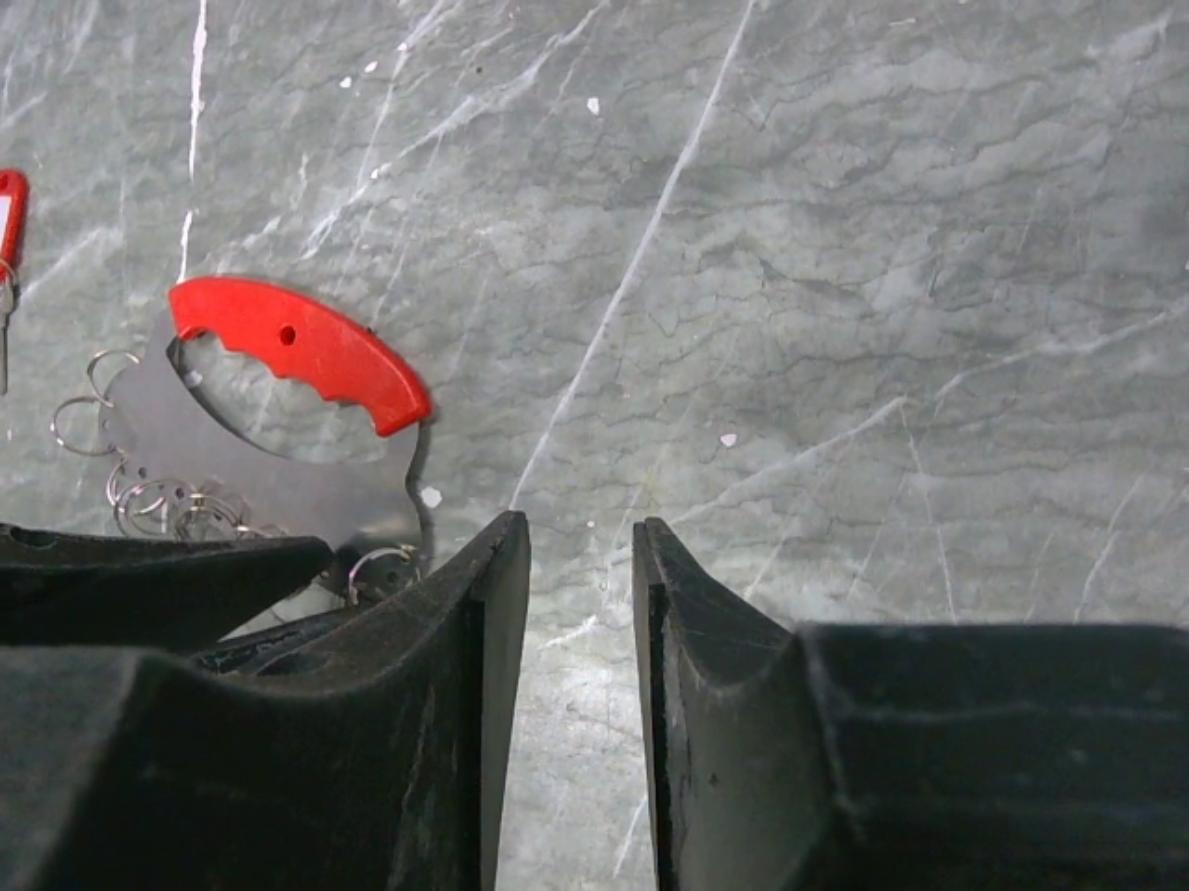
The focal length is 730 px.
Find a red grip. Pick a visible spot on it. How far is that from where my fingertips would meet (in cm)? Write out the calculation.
Where the fingertips would meet: at (593, 523), depth ≈ 14.9 cm
Red grip: at (307, 342), depth ≈ 24.5 cm
Ahead = object depth - fingertip depth = 24.5 - 14.9 = 9.6 cm
Right of the fingertips ≈ -9.8 cm
Down from the fingertips ≈ -5.0 cm
Distance = √(ahead² + right² + down²) = √(9.6² + (-9.8)² + (-5.0)²) = 14.6 cm
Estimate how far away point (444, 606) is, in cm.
9.4
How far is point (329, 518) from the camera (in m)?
0.25
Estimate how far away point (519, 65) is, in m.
0.23
